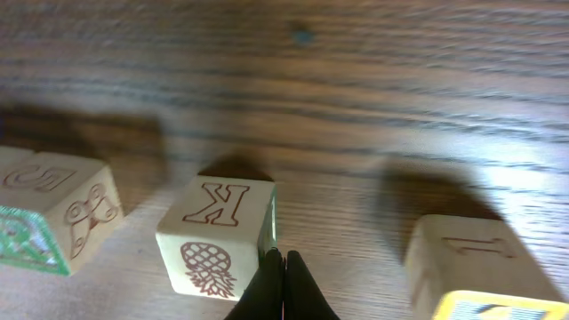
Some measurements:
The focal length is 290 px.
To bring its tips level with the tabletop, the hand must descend 21 millimeters.
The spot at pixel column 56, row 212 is 27 millimeters above the tabletop.
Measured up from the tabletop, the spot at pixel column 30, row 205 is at 28 millimeters.
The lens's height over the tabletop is 84 millimeters.
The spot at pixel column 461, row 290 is 30 millimeters above the tabletop.
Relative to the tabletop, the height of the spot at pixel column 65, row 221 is 25 millimeters.
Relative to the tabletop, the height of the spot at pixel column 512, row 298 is 30 millimeters.
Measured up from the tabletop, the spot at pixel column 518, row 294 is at 29 millimeters.
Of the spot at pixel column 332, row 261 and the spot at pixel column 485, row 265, the spot at pixel column 485, row 265 is higher.
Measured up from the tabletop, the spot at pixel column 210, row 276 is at 29 millimeters.
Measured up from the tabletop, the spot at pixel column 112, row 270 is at 0 millimeters.
